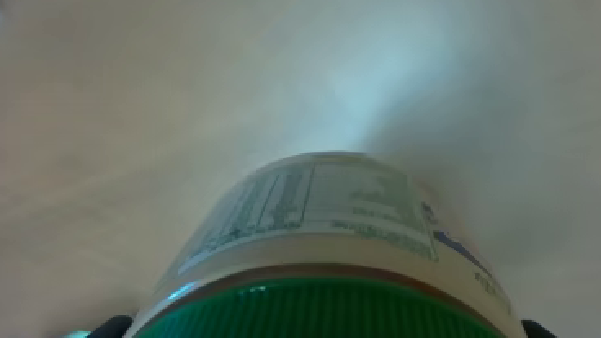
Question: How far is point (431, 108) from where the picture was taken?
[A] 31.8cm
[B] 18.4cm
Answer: A

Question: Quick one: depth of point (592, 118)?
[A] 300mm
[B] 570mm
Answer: A

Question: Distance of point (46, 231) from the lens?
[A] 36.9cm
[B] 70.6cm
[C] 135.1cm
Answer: A

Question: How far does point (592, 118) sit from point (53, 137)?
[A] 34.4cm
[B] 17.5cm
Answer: A

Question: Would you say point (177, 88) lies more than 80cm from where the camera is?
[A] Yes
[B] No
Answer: B

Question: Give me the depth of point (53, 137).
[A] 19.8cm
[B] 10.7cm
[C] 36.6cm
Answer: C

